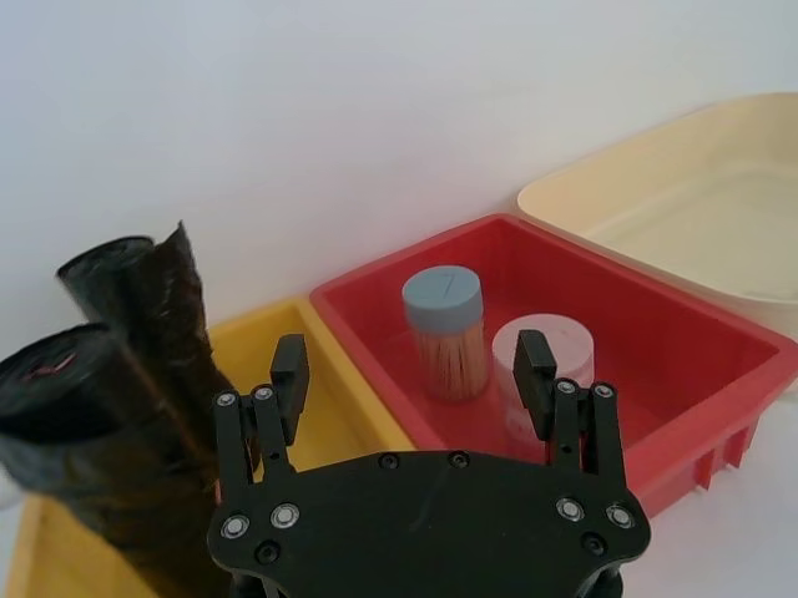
The grey-blue-lidded jar is how far from the camera? Use centimeters.
Answer: 30.4 centimetres.
Give me the width of the grey-blue-lidded jar, please. Use centimeters.
Answer: 4.3 centimetres.
Longest side of the grey-blue-lidded jar — how long? Use centimeters.
Answer: 9.2 centimetres.
